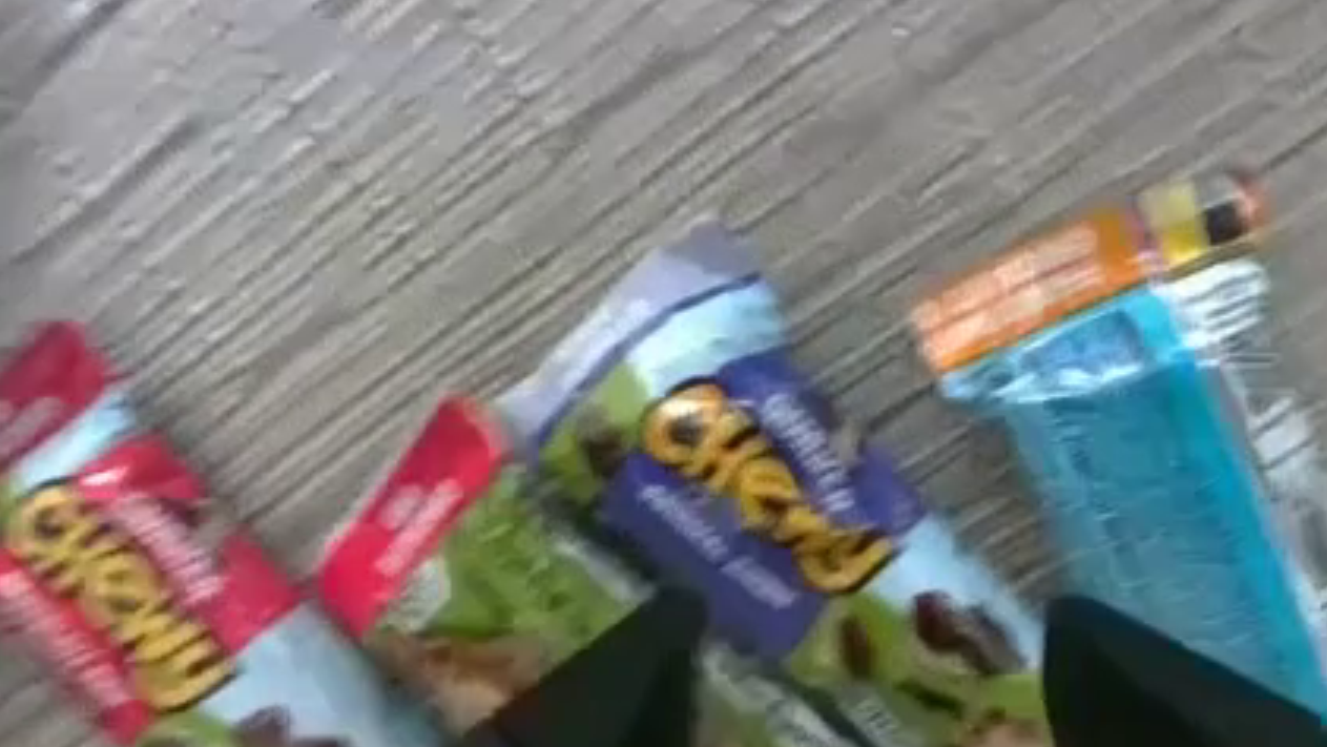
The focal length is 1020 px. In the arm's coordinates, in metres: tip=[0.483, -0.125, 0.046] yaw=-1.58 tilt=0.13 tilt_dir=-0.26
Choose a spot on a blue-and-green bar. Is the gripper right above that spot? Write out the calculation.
Blue-and-green bar: pixel (792, 509)
Where the gripper would land: (876, 589)
Error right in the image ≈ -0.010 m
Error up in the image ≈ 0.010 m
Image right, in the arm's axes = (cos(yaw), sin(yaw)) = (cos(-1.58), sin(-1.58)) = (-0.009, -1.000)
Image up, in the arm's axes = (-sin(yaw), cos(yaw)) = (1.000, -0.009)
Move = error right · image right + error up · image up = -0.010 · (-0.009, -1.000) + 0.010 · (1.000, -0.009) = (0.010, 0.010) m
New position = tip + move = (0.483, -0.125) + (0.010, 0.010) = (0.493, -0.115) m
Length of the move = √(0.010² + 0.010²) = 0.014 m
Lined up (within 0.02 m)? 0.014 < 0.02, so yes
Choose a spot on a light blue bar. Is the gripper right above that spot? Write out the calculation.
Light blue bar: pixel (1167, 493)
Where the gripper would land: (876, 589)
Error right in the image ≈ 0.035 m
Error up in the image ≈ 0.012 m
Image right, in the arm's axes = (cos(yaw), sin(yaw)) = (cos(-1.58), sin(-1.58)) = (-0.009, -1.000)
Image up, in the arm's axes = (-sin(yaw), cos(yaw)) = (1.000, -0.009)
Move = error right · image right + error up · image up = 0.035 · (-0.009, -1.000) + 0.012 · (1.000, -0.009) = (0.012, -0.035) m
New position = tip + move = (0.483, -0.125) + (0.012, -0.035) = (0.495, -0.160) m
Length of the move = √(0.012² + (-0.035)²) = 0.037 m
Lined up (within 0.02 m)? 0.037 ≥ 0.02, so no
